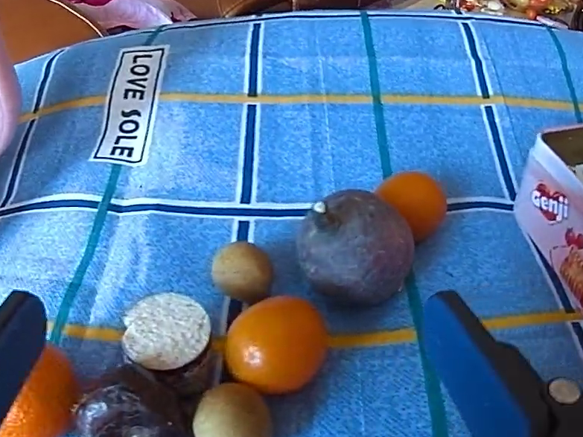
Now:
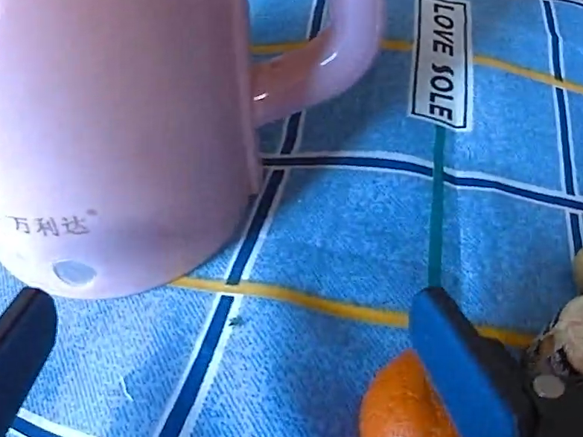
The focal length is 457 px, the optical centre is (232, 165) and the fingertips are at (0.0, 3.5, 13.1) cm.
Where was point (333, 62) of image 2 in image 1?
out of view
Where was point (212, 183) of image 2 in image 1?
out of view
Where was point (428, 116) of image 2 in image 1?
[108, 157]
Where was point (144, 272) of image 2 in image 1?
out of view
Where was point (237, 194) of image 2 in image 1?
out of view
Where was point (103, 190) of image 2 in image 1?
out of view
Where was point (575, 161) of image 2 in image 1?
[258, 170]
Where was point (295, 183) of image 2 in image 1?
[1, 228]
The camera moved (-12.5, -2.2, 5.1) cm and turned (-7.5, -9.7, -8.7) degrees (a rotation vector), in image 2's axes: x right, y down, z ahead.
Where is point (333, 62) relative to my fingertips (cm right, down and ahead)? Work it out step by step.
Same point in image 1: out of view, so can't triangulate
Depth by eye: about 17.2 cm
Right of the camera: about 3.9 cm
Down from the camera: about -4.0 cm
From the fingertips = (right, down, depth) - fingertips = (3.9, -4.0, 17.2) - (0.0, 3.5, 13.1) = (3.9, -7.5, 4.1) cm
Between the fingers? no
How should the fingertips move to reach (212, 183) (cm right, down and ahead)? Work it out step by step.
Same point in image 1: out of view, so can't triangulate
Depth by eye: about 17.2 cm
Right of the camera = (x - centre x) * depth / focal length = (212 - 232) * 17.2 / 457 = -0.8 cm
Down from the camera = (y - centre y) * depth / focal length = (183 - 165) * 17.2 / 457 = 0.7 cm
From the fingertips = (right, down, depth) - fingertips = (-0.8, 0.7, 17.2) - (0.0, 3.5, 13.1) = (-0.8, -2.8, 4.1) cm
Between the fingers? no
